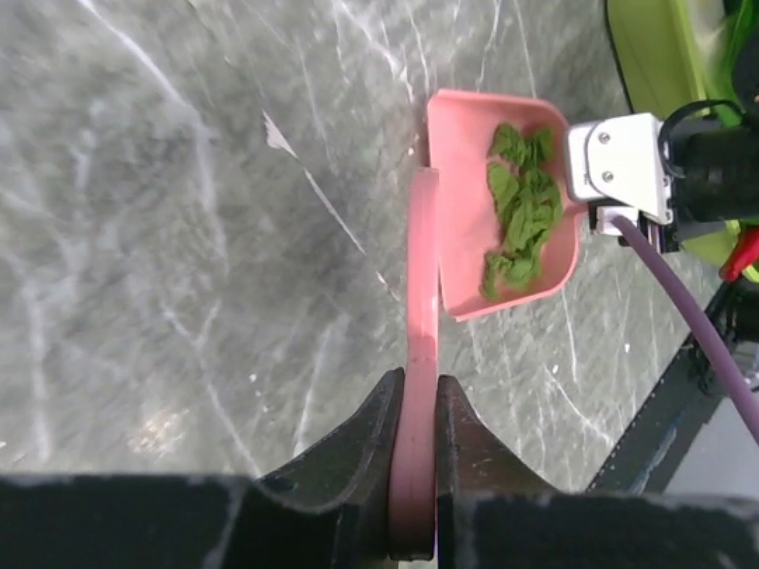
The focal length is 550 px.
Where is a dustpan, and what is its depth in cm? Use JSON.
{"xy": [463, 118], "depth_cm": 37.6}
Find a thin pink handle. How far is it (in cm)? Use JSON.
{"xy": [418, 444], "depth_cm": 9.5}
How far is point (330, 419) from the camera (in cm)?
34.9
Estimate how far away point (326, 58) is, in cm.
31.5
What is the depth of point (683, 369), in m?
0.615
